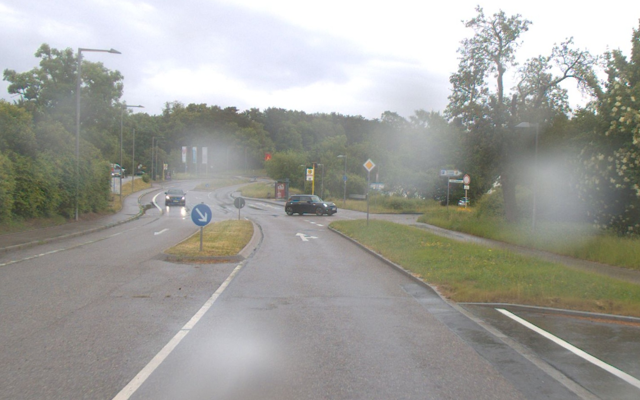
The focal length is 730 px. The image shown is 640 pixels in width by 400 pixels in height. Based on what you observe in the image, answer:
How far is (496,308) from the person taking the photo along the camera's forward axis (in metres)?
10.8

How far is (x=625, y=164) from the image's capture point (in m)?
21.4

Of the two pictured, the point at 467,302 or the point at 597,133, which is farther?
the point at 597,133

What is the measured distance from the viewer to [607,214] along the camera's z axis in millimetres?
23055

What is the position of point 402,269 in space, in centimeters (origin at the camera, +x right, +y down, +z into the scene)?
(186, 150, 1625)

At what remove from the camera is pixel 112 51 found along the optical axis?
36.1m

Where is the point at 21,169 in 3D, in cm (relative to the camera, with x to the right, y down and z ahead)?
(-1165, -113, 2891)

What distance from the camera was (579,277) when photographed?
12338mm

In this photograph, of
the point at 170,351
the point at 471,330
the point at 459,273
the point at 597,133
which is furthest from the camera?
the point at 597,133

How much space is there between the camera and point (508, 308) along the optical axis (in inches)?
418

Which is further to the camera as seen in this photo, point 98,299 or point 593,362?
point 98,299

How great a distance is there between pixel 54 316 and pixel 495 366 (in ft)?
20.7

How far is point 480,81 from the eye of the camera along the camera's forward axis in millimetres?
33245

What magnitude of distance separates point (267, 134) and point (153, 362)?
1287 cm

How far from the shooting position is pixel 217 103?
63.8 ft

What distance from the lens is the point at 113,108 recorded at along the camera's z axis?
68884 mm

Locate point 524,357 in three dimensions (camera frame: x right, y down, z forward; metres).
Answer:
(2.09, 1.54, 7.37)

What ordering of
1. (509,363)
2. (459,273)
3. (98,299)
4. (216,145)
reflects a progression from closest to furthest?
(509,363), (98,299), (459,273), (216,145)

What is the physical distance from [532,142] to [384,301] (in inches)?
809

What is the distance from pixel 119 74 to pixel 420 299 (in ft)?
178

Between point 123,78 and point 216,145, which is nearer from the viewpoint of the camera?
point 216,145

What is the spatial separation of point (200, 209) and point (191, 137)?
1.88 metres

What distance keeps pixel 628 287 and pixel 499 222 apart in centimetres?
1848
